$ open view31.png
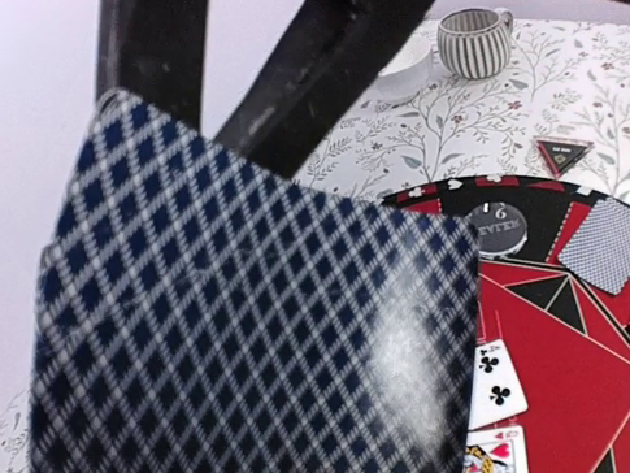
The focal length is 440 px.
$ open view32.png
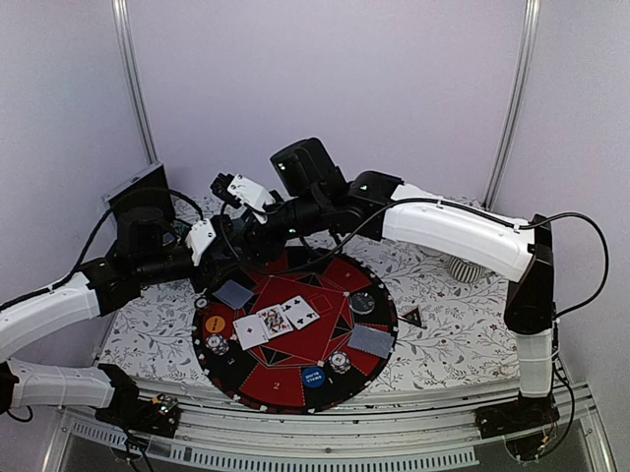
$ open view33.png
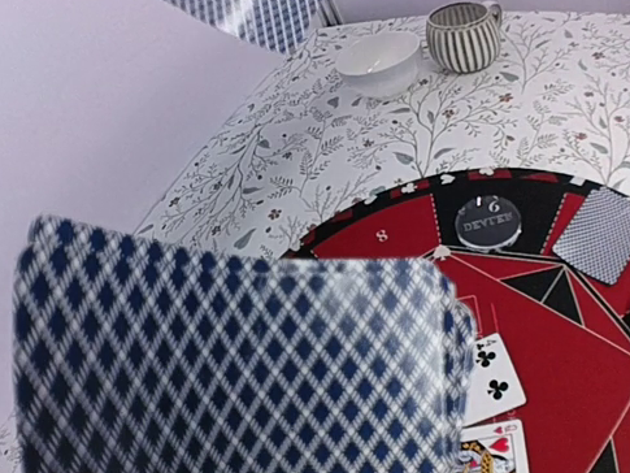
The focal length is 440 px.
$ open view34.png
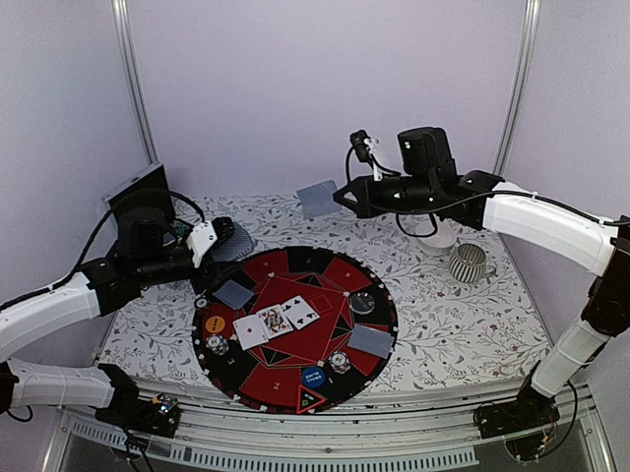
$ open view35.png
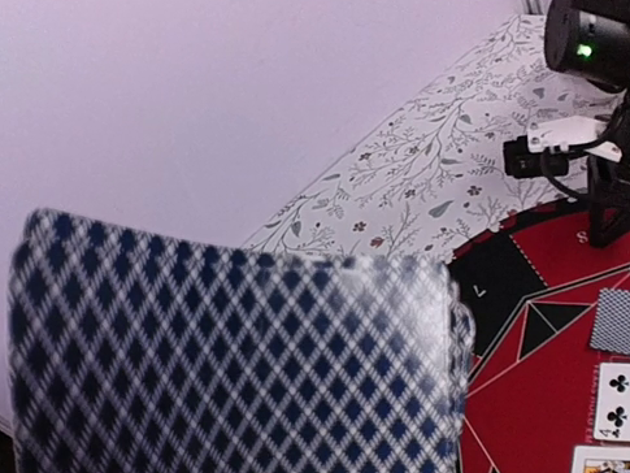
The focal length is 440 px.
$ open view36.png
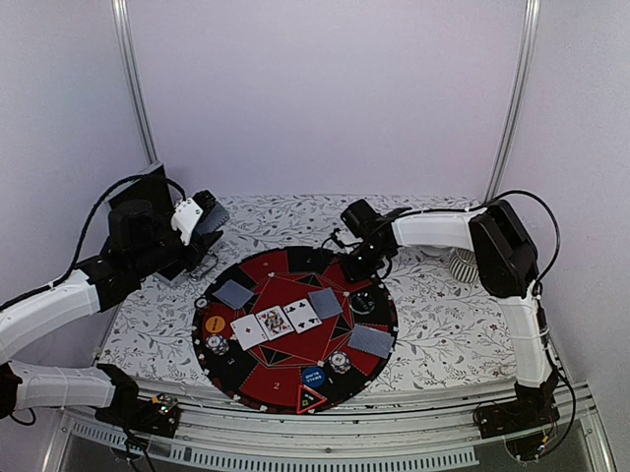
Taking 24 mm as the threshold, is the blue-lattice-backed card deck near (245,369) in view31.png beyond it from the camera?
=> Yes
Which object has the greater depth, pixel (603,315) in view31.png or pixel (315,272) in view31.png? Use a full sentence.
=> Between pixel (603,315) in view31.png and pixel (315,272) in view31.png, the object deeper in the scene is pixel (603,315) in view31.png.
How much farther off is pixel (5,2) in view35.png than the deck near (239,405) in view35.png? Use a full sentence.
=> Compared with the deck near (239,405) in view35.png, pixel (5,2) in view35.png is farther from the lens by 293 mm.
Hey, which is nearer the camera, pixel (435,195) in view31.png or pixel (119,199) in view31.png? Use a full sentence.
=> When pixel (435,195) in view31.png and pixel (119,199) in view31.png are compared by distance to the camera, the closer is pixel (119,199) in view31.png.
